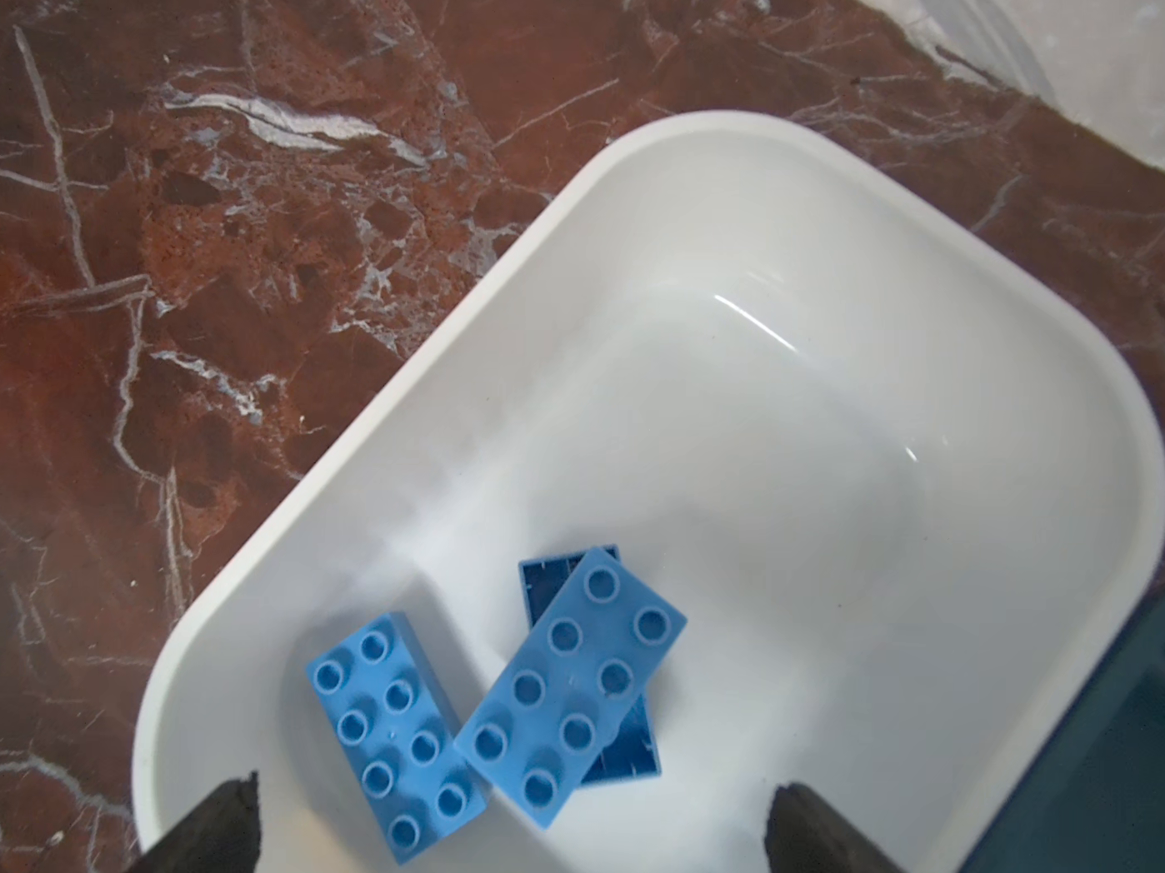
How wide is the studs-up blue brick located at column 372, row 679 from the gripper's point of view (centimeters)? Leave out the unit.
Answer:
3.4
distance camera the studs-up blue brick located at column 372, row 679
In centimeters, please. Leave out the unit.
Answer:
17.4
